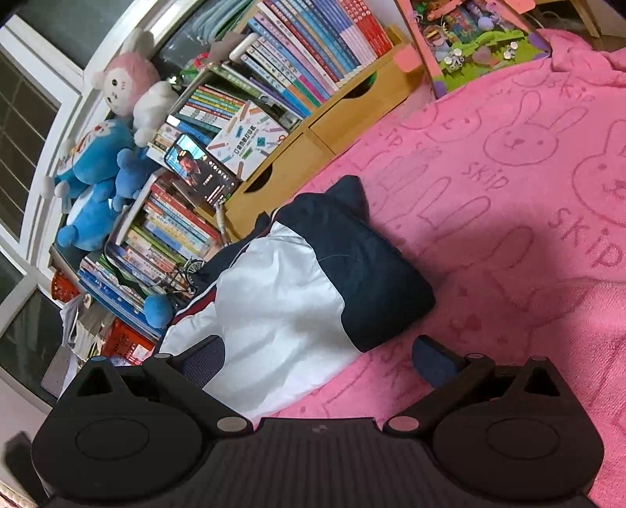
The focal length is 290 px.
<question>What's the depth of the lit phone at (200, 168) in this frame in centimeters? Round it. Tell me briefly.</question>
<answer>Looks like 50 centimeters.</answer>
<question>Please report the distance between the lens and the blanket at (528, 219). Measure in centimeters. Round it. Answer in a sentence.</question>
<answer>Its depth is about 14 centimeters.</answer>
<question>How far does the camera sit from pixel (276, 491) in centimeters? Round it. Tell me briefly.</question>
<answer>Roughly 4 centimeters.</answer>
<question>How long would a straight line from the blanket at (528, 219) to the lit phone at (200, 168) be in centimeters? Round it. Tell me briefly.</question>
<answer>About 53 centimeters apart.</answer>
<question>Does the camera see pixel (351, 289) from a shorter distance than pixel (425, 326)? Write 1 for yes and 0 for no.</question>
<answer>0</answer>
